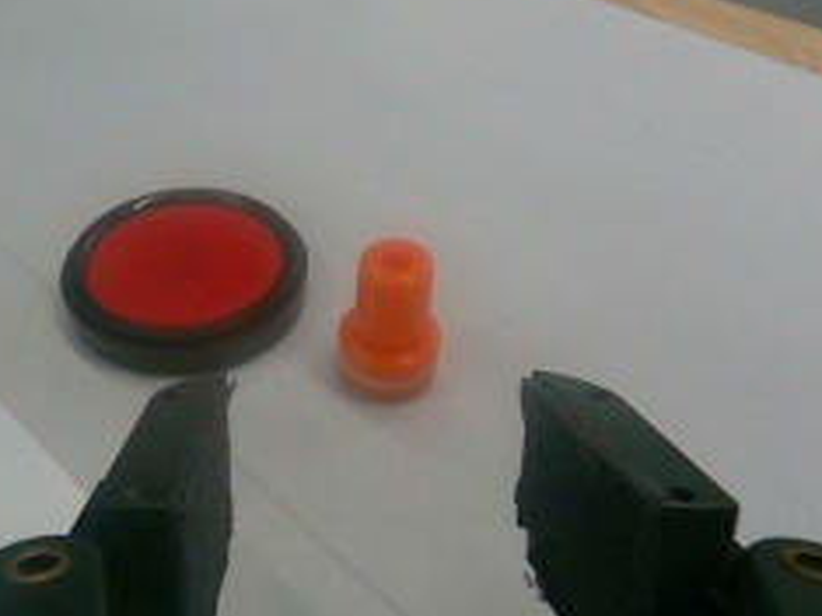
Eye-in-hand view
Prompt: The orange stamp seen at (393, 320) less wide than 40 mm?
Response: yes

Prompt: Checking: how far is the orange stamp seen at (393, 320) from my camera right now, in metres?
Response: 0.180 m

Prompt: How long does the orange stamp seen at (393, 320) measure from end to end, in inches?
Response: 1.6 in

